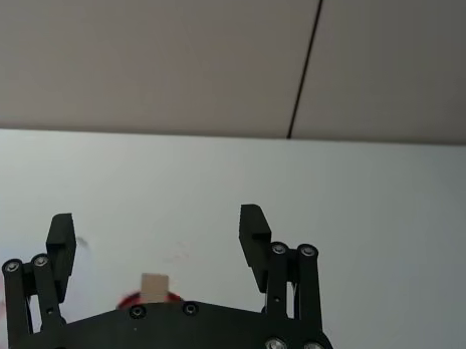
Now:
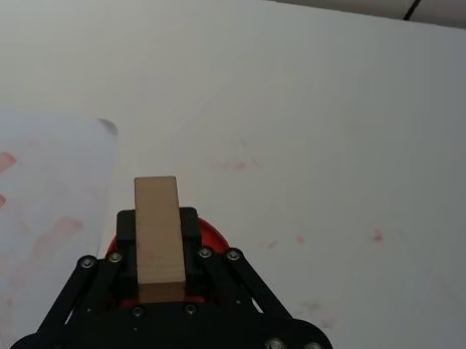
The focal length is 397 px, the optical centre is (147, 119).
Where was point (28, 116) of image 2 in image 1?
[21, 241]
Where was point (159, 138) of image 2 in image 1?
[119, 246]
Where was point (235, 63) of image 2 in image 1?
[170, 184]
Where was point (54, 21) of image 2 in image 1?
[34, 168]
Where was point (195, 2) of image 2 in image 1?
[137, 142]
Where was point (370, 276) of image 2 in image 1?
hidden
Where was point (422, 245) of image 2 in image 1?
hidden
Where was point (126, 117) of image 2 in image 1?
[94, 233]
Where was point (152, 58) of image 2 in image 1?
[109, 188]
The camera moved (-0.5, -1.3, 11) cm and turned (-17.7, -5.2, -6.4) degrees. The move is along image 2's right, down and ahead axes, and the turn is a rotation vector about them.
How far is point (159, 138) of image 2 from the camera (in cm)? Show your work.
Same point in image 1: (119, 246)
Lens distortion: small
Corrected for the turn = (119, 246) rotated by (17.7, 5.2, 6.4) degrees = (149, 118)
Disparity in y = 118 - 138 = -20 px
Pixels from centre = 118 - 119 = -1 px
Depth = (focal length * move down - pixels from centre * move ahead) / disparity = (397 * (-1.3) - (-1) * 11) / (-20) = (-516.1 - (-11)) / (-20) = -505.1 / (-20) = 25.3 cm
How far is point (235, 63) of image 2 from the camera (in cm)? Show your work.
Same point in image 1: (170, 184)
Lens distortion: small
Corrected for the turn = (170, 184) rotated by (17.7, 5.2, 6.4) degrees = (206, 65)
Disparity in x = 206 - 235 = -29 px
Pixels from centre = 206 - 147 = 59 px
Depth = (focal length * move right - pixels from centre * move ahead) / disparity = (397 * (-0.5) - 59 * 11) / (-29) = (-198.5 - 649) / (-29) = -847.5 / (-29) = 29.2 cm
